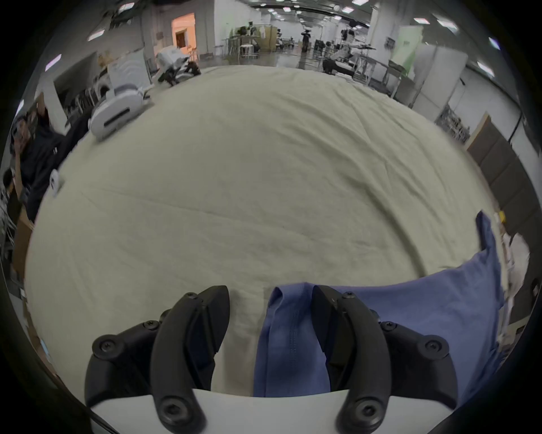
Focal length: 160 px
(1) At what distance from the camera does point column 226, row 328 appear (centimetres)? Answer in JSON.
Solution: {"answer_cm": 8.7}
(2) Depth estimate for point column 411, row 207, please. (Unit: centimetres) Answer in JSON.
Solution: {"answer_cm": 15.3}
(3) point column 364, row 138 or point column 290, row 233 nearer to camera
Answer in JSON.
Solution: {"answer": "point column 290, row 233"}
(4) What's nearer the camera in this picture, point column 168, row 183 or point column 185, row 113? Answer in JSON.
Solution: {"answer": "point column 168, row 183"}
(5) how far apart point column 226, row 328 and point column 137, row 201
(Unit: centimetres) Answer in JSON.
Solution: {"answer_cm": 16.1}
